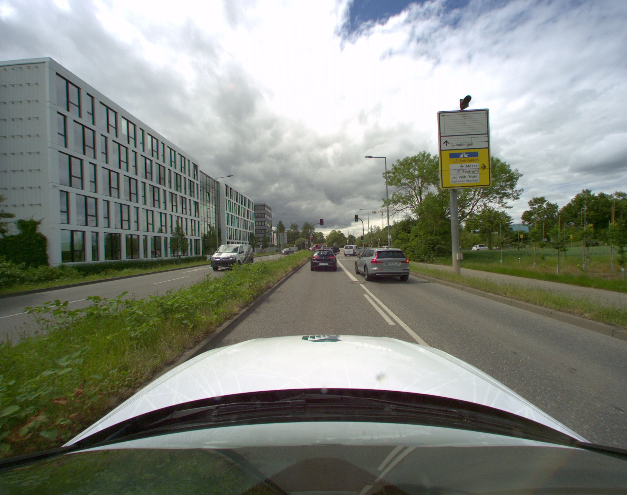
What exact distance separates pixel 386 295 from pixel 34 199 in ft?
100

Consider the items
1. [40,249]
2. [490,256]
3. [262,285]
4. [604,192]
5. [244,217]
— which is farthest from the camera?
[244,217]

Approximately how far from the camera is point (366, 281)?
10.2 m

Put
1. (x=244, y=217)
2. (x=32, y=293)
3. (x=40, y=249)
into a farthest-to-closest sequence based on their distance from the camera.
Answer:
(x=244, y=217)
(x=40, y=249)
(x=32, y=293)

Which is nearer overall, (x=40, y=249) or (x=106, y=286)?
(x=106, y=286)

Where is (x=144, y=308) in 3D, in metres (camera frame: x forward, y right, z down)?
(3.77, -2.79, 0.99)

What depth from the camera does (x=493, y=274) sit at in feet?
50.7

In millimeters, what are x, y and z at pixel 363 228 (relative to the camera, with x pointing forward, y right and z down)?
(34493, 6705, -2556)

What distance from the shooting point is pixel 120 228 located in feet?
89.6

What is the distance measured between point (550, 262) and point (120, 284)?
98.3ft

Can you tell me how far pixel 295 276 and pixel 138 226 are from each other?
28273 millimetres

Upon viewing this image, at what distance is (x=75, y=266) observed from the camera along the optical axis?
21.2m

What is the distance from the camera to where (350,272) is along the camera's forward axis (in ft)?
47.4

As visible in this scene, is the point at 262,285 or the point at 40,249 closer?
the point at 262,285

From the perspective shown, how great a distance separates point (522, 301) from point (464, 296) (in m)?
1.42

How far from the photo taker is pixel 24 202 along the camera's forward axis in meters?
20.6

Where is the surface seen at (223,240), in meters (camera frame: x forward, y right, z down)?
(56.94, -22.92, -1.40)

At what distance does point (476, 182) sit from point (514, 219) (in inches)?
1604

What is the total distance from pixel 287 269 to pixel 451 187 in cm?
865

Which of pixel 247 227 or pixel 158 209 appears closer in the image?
pixel 158 209

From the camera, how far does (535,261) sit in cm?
1764

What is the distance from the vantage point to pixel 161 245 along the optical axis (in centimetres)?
3403

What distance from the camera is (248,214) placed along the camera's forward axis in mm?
75915
